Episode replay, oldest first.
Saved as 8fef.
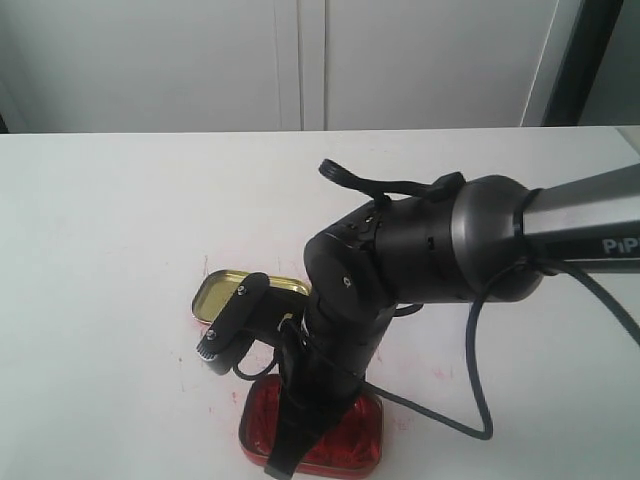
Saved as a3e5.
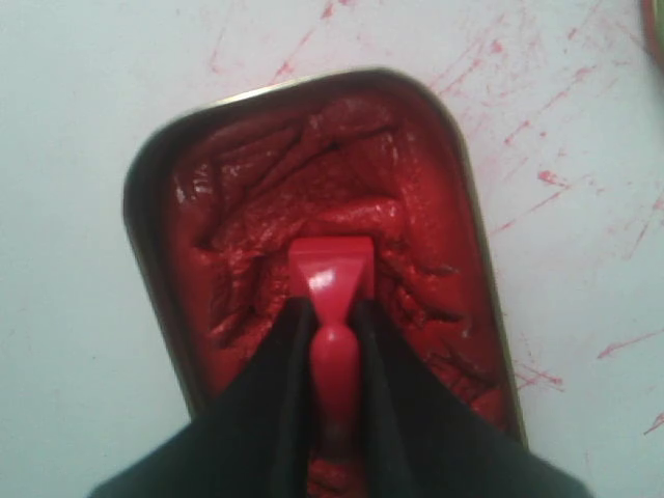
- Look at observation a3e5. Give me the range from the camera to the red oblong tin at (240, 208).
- around 5.5in
